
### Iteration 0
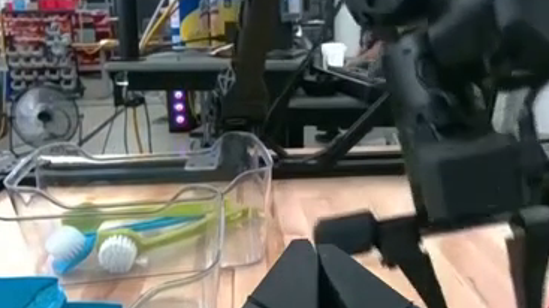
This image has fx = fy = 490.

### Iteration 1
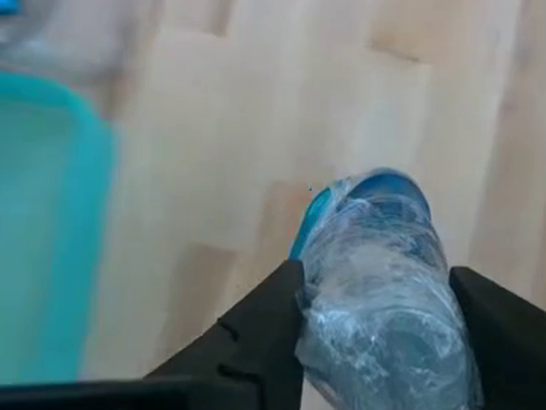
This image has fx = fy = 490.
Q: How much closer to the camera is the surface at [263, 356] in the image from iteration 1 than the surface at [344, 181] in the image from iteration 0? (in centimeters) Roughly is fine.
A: 70cm.
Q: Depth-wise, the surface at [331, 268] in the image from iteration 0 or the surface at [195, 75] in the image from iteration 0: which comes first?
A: The surface at [331, 268] in the image from iteration 0.
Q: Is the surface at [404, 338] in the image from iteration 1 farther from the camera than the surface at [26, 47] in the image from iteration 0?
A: No.
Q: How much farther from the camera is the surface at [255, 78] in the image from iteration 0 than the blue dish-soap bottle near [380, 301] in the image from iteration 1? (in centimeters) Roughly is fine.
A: 60cm.
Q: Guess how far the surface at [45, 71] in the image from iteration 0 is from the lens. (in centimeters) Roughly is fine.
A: 374cm.
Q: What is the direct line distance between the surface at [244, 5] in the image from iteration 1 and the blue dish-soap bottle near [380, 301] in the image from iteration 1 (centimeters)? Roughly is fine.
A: 28cm.
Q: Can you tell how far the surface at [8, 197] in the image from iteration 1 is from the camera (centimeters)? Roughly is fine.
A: 32cm.
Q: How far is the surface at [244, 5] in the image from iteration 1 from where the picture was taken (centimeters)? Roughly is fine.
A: 32cm.
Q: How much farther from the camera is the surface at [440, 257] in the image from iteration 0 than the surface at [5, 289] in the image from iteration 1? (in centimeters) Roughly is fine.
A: 21cm.
